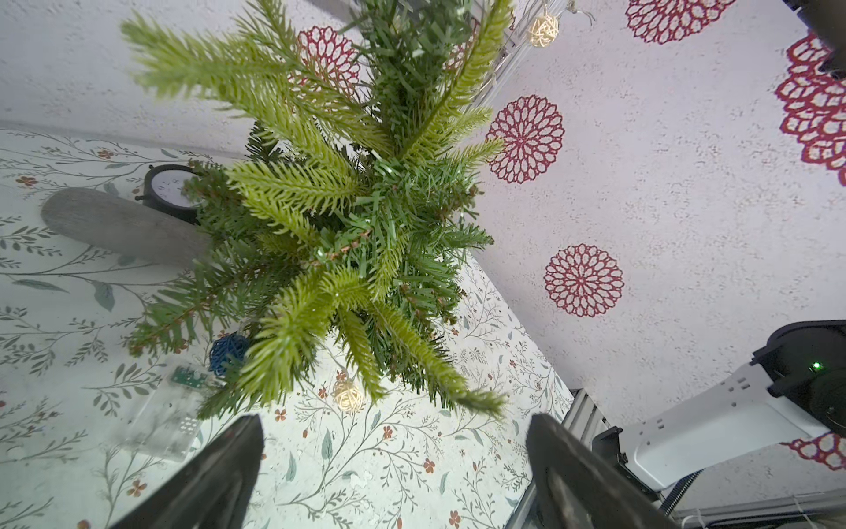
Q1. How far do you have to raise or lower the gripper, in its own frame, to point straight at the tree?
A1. up 3.6 cm

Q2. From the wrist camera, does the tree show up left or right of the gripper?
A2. left

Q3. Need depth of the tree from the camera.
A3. approx. 15.5 cm

